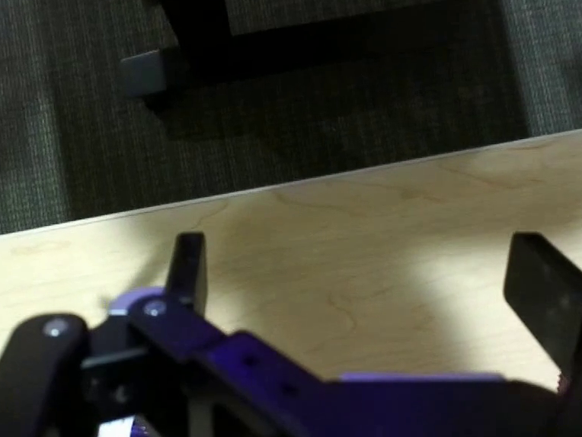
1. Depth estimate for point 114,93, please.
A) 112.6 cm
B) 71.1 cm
A) 112.6 cm
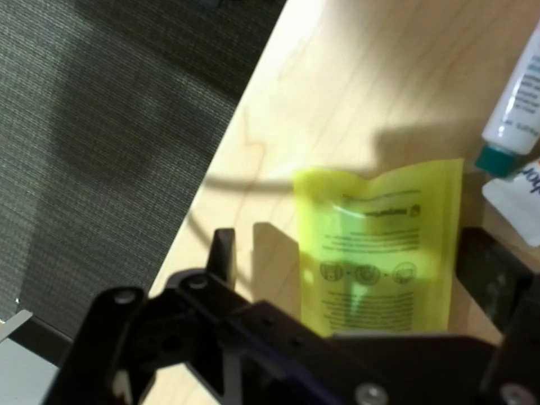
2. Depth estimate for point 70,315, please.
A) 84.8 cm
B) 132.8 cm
B) 132.8 cm
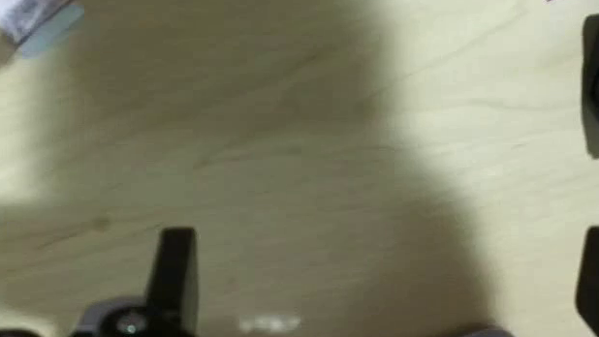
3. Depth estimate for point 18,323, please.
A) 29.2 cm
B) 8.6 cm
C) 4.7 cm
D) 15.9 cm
A) 29.2 cm
